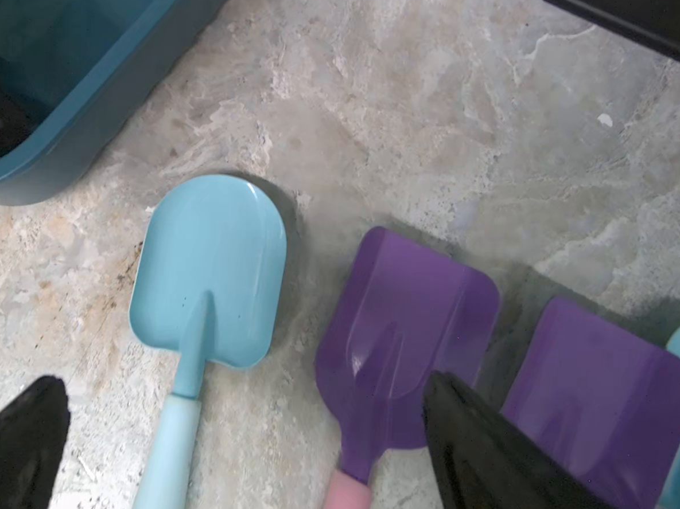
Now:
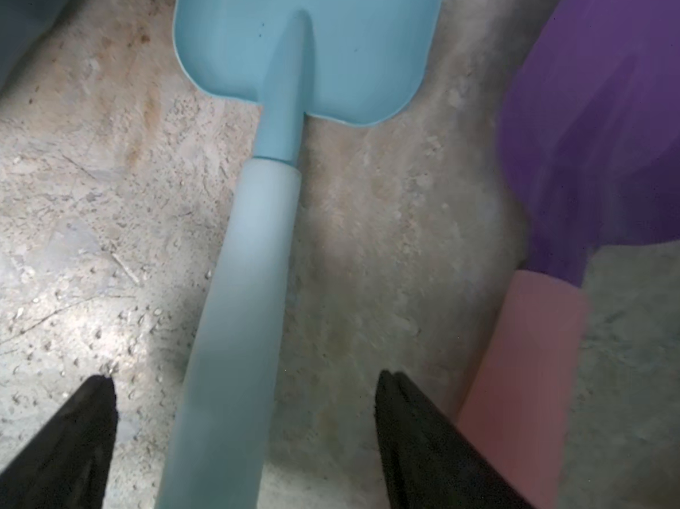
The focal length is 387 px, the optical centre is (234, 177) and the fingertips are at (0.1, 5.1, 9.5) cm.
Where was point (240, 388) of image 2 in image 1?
out of view
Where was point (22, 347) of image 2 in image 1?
out of view
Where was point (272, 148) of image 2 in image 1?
[183, 386]
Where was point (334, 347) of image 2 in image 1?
out of view
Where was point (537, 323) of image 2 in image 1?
out of view
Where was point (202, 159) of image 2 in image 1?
[143, 387]
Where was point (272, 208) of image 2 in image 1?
[180, 429]
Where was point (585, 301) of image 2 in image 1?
[374, 492]
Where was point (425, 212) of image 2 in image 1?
[282, 424]
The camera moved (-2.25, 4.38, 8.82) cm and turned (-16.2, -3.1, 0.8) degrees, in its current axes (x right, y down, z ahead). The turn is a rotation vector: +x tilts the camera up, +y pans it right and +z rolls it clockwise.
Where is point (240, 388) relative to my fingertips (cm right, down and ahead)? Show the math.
In image 1: out of view, so can't triangulate
Depth by eye ~ 8.9 cm
Right of the camera ~ 0.1 cm
Down from the camera ~ 4.5 cm
From the fingertips = (right, down, depth) - fingertips = (0.1, 4.5, 8.9) - (0.1, 5.1, 9.5) = (0.0, -0.6, -0.6) cm
Between the fingers? yes
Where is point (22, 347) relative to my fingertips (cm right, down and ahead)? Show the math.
In image 1: out of view, so can't triangulate
Depth by eye ~ 11.7 cm
Right of the camera ~ -6.4 cm
Down from the camera ~ 4.8 cm
From the fingertips = (right, down, depth) - fingertips = (-6.4, 4.8, 11.7) - (0.1, 5.1, 9.5) = (-6.5, -0.3, 2.2) cm
Between the fingers? no
